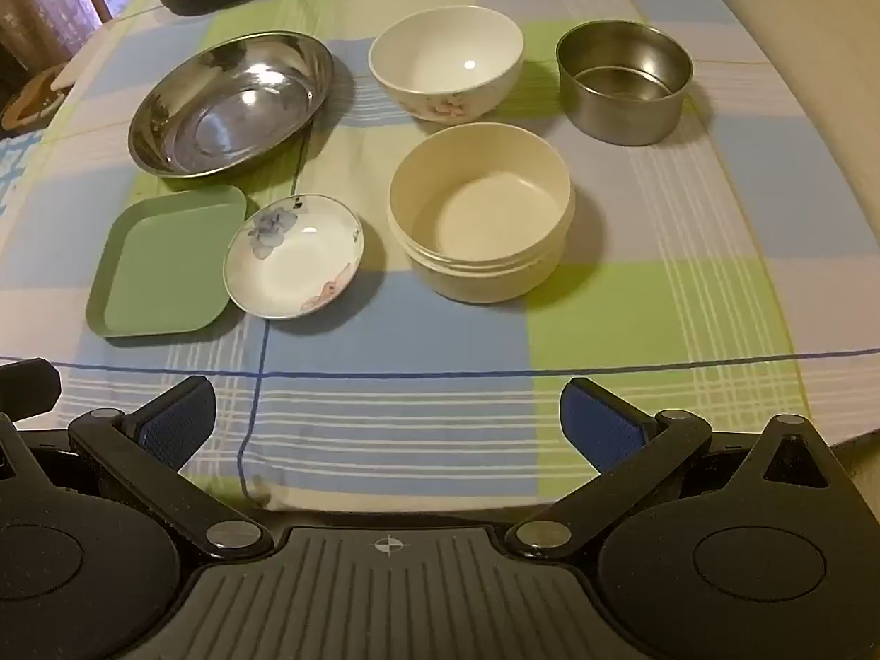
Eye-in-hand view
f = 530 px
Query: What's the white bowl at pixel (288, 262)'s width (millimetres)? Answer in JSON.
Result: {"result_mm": 100}
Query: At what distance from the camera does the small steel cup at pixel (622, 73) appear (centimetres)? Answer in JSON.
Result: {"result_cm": 41.4}
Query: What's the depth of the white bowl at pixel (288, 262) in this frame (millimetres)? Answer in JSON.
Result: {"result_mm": 375}
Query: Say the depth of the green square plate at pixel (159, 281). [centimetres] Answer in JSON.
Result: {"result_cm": 39.6}
